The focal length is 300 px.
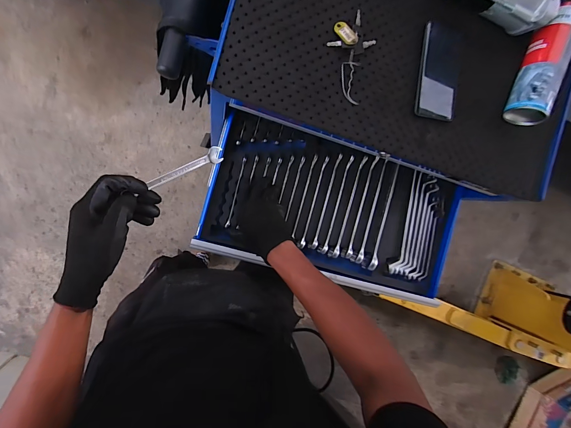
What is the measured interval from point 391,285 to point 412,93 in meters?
0.448

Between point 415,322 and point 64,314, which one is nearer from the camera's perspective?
point 64,314

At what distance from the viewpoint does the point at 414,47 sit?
544mm

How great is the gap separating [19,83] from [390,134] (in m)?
1.528

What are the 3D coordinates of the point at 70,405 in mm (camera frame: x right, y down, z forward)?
(-260, 230, 346)

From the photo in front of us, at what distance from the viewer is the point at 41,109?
1224mm

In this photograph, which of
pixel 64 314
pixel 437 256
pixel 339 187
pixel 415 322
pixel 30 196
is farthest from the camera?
pixel 415 322

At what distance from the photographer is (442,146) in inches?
22.56

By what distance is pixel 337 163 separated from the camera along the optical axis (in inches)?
27.16

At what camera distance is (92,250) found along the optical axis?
1.145 feet

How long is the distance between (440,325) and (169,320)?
1852 millimetres

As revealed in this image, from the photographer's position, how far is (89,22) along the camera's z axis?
1.263 meters

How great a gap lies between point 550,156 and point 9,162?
1.791m

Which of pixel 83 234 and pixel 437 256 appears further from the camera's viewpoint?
pixel 437 256

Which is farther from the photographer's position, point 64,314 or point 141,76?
point 141,76

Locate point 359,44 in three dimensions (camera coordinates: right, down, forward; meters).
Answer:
(0.125, -0.288, 0.513)

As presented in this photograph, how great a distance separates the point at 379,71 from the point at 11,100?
150.0 cm

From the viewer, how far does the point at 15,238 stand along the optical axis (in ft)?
3.934

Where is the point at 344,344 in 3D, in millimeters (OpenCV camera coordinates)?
(82, 183, 430)

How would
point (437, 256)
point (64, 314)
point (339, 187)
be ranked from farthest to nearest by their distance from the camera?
point (437, 256) → point (339, 187) → point (64, 314)

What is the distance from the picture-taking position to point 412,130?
0.552 meters

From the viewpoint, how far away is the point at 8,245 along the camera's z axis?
1.195 meters

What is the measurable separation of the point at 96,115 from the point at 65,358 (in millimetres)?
1263
